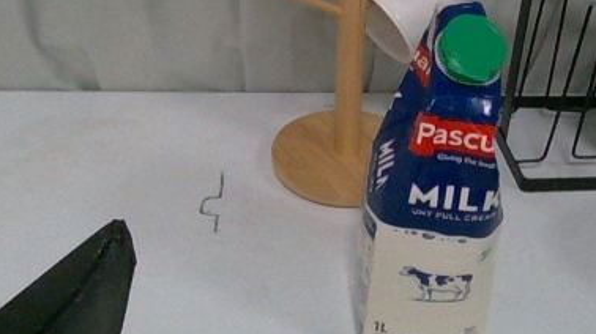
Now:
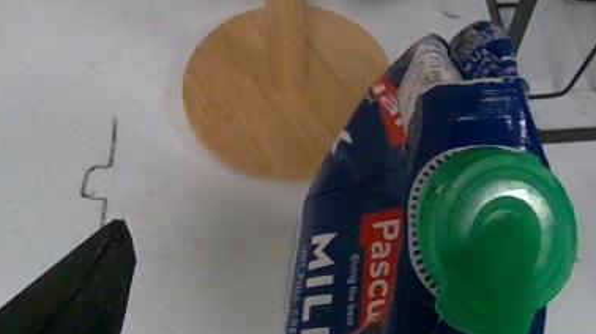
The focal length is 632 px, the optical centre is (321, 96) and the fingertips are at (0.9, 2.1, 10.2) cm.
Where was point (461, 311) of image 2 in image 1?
[459, 65]
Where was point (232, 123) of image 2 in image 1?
[308, 170]
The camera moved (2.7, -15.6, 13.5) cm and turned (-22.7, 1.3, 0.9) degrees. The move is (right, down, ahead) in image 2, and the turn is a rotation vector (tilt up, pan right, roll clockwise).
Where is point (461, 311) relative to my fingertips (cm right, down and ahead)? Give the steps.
In image 1: (459, 65)
Lens distortion: small
Corrected for the turn = (459, 65) rotated by (22.7, -1.3, -0.9) degrees = (455, -207)
Shift in y = -207 - 311 = -518 px
Pixels from centre = -207 - 96 = -303 px
Depth = (focal length · move down - pixels from centre · move ahead) / shift = (632 · (-15.6) - (-303) · 13.5) / (-518) = (-9859.2 - (-4090.5)) / (-518) = -5768.7 / (-518) = 11.1 cm
Right of the camera = (x - centre x) · depth / focal length = (461 - 321) · 11.1 / 632 = 2.5 cm
Down from the camera = (y - centre y) · depth / focal length = (311 - 96) · 11.1 / 632 = 3.8 cm
Offset = (right, down, depth) - fingertips = (2.5, 3.8, 11.1) - (0.9, 2.1, 10.2) = (1.6, 1.7, 0.9) cm
Between the fingers? no
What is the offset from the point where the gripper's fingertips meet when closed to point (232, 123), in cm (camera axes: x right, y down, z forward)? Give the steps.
In image 1: (308, 170)
Lens distortion: small
Corrected for the turn = (308, 170) rotated by (22.7, -1.3, -0.9) degrees = (292, -85)
Shift in y = -85 - 123 = -208 px
Pixels from centre = -85 - 96 = -181 px
Depth = (focal length · move down - pixels from centre · move ahead) / shift = (632 · (-15.6) - (-181) · 13.5) / (-208) = (-9859.2 - (-2443.5)) / (-208) = -7415.7 / (-208) = 35.7 cm
Right of the camera = (x - centre x) · depth / focal length = (232 - 321) · 35.7 / 632 = -5.0 cm
Down from the camera = (y - centre y) · depth / focal length = (123 - 96) · 35.7 / 632 = 1.5 cm
Offset = (right, down, depth) - fingertips = (-5.0, 1.5, 35.7) - (0.9, 2.1, 10.2) = (-5.9, -0.6, 25.5) cm
Between the fingers? no
